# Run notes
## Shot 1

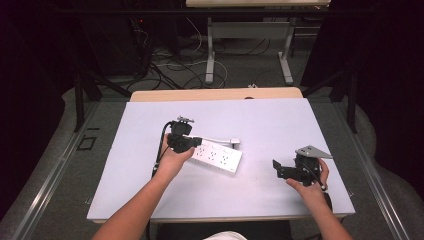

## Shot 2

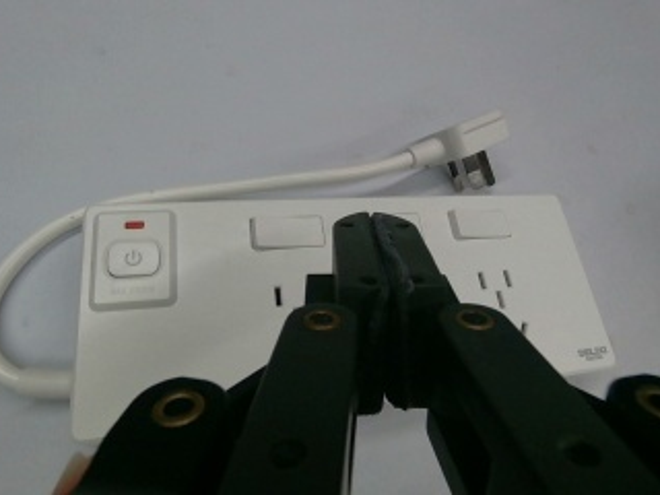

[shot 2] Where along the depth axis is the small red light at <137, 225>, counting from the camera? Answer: 6.7 inches
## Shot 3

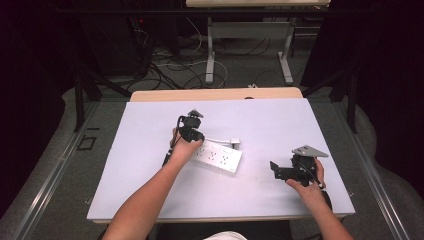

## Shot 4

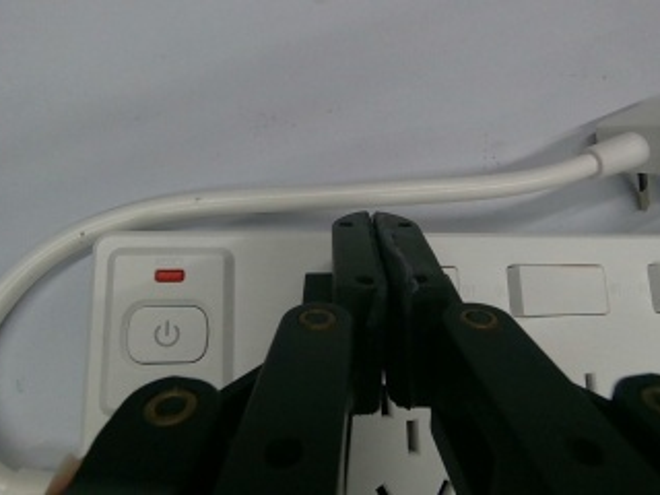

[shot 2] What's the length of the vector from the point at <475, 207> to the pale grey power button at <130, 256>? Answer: 5.8 inches
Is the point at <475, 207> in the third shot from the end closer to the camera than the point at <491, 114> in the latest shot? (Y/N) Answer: N
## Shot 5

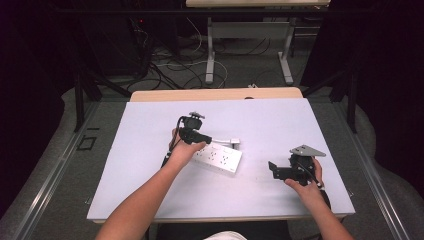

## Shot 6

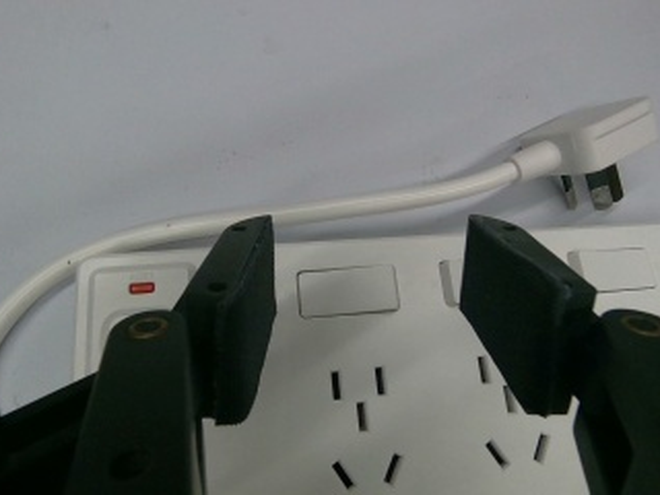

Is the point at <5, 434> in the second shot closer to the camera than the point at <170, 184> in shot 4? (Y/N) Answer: N
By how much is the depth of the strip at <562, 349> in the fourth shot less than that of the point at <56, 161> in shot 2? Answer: 3.3 inches
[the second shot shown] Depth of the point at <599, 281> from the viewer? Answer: 9.2 inches
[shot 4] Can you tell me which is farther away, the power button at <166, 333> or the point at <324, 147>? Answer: the point at <324, 147>
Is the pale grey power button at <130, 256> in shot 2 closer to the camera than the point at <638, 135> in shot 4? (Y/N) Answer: N
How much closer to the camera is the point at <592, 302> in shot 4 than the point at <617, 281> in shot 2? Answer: 4.6 inches
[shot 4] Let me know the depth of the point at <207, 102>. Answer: 5.7 inches
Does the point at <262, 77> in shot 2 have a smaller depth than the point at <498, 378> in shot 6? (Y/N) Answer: N
